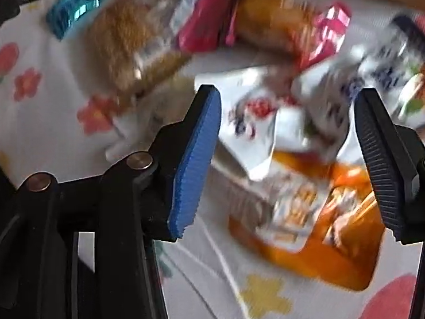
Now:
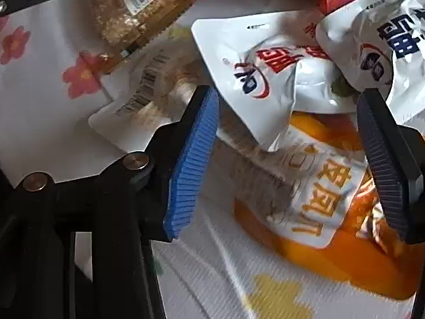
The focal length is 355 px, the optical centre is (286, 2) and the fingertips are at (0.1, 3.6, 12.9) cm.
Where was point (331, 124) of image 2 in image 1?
[303, 158]
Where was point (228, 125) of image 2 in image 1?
[222, 158]
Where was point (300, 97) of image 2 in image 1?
[279, 138]
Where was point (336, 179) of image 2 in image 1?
[307, 199]
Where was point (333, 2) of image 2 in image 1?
[305, 63]
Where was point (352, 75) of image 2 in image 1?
[319, 121]
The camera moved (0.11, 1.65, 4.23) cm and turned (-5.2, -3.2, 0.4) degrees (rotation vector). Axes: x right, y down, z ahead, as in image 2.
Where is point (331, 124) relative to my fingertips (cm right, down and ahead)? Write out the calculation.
Same point in image 1: (303, 158)
Lens distortion: too large to triangulate
Estimated depth ≈ 14.5 cm
Right of the camera ≈ 1.9 cm
Down from the camera ≈ 5.2 cm
From the fingertips = (right, down, depth) - fingertips = (1.9, 5.2, 14.5) - (0.1, 3.6, 12.9) = (1.8, 1.6, 1.6) cm
Would the fingertips close on that exact spot? no
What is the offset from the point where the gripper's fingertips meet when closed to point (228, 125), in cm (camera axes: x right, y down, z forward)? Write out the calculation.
Same point in image 1: (222, 158)
Lens distortion: too large to triangulate
Estimated depth ≈ 13.3 cm
Right of the camera ≈ -2.3 cm
Down from the camera ≈ 4.8 cm
From the fingertips = (right, down, depth) - fingertips = (-2.3, 4.8, 13.3) - (0.1, 3.6, 12.9) = (-2.4, 1.2, 0.4) cm
Would the fingertips close on that exact spot? maybe
